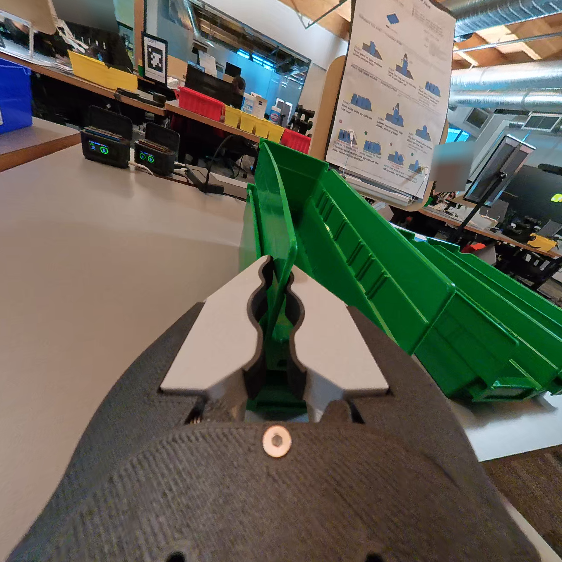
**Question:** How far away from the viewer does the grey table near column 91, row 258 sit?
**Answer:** ~0.264 m

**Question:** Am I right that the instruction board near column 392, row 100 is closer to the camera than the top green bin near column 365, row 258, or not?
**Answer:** No

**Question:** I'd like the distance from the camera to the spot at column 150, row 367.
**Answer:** ~0.070 m

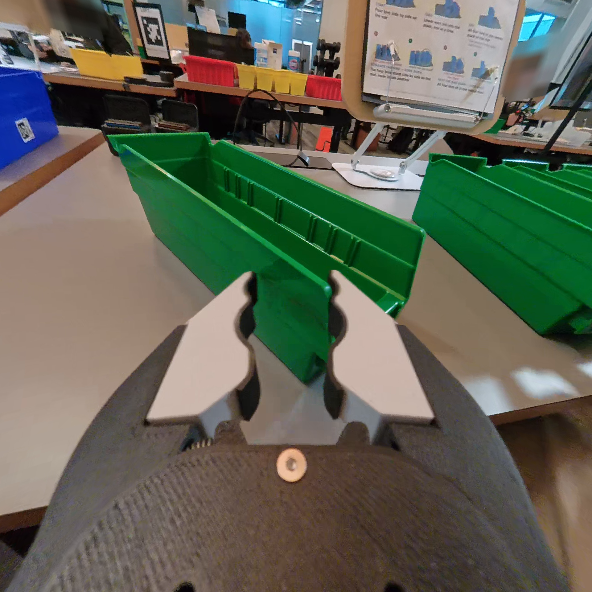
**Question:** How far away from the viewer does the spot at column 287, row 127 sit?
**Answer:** ~4.000 m

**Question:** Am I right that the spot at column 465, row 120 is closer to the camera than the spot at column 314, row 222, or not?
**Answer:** No

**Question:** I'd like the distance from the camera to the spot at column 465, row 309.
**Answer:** ~0.275 m

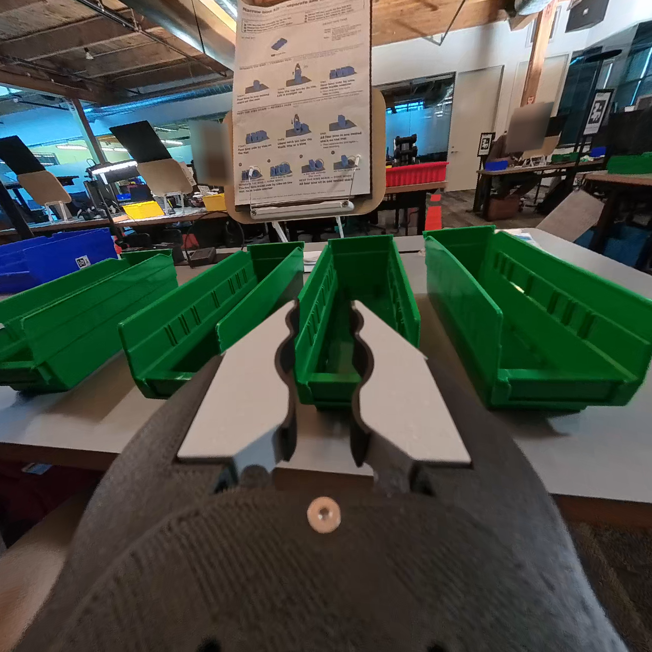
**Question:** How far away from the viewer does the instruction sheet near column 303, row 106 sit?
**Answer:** ~0.540 m

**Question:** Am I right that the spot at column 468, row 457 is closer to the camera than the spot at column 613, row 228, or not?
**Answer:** Yes

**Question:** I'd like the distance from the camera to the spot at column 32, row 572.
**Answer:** ~0.271 m

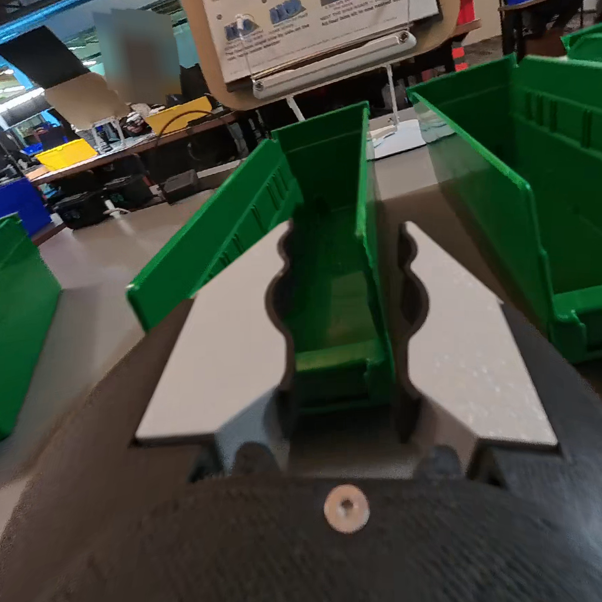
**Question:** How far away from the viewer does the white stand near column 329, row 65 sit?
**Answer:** ~0.418 m

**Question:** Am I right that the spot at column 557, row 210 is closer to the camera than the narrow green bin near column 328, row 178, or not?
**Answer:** Yes

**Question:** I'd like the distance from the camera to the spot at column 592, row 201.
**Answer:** ~0.225 m

